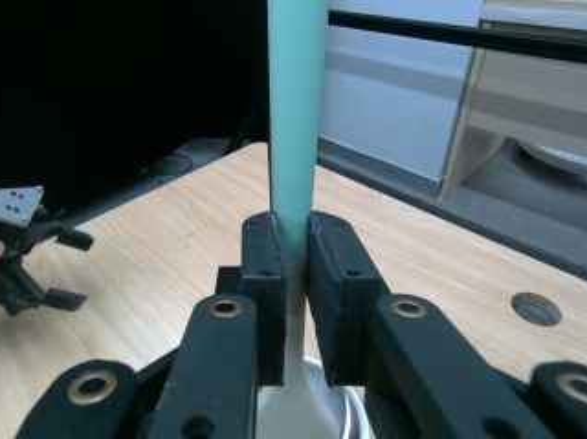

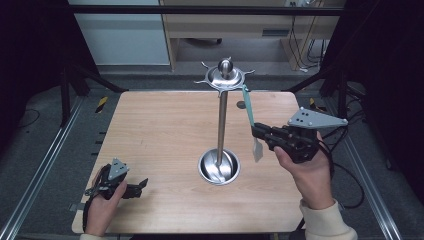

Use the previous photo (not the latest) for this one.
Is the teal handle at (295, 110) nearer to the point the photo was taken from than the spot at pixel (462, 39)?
yes
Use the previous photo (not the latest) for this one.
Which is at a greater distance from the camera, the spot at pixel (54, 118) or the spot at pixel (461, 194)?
the spot at pixel (461, 194)
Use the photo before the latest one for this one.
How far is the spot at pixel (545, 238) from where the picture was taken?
1.52 metres
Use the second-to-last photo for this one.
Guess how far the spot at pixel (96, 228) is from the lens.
0.59 metres
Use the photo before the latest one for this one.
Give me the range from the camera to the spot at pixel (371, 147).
1.81 metres
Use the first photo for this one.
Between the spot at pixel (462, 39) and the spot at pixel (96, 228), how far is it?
0.99 metres
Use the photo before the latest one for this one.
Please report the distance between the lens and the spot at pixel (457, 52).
1.40 metres
